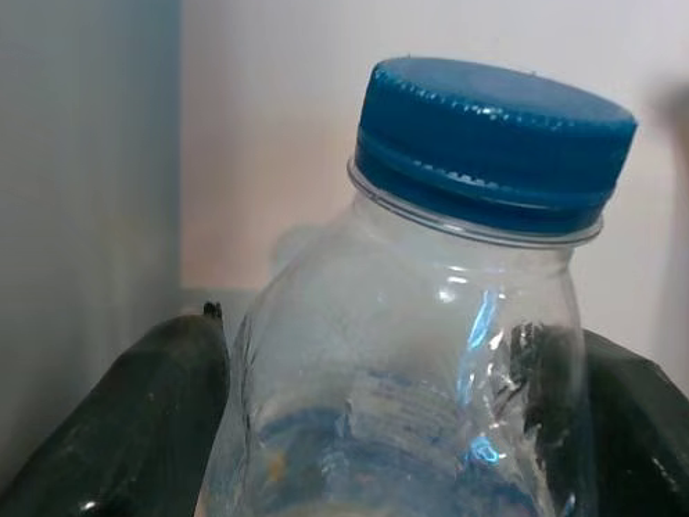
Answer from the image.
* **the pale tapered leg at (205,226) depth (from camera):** Pale tapered leg not found
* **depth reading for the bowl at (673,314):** Not in view
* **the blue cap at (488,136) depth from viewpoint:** 6.1 centimetres
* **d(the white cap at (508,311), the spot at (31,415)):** Not found
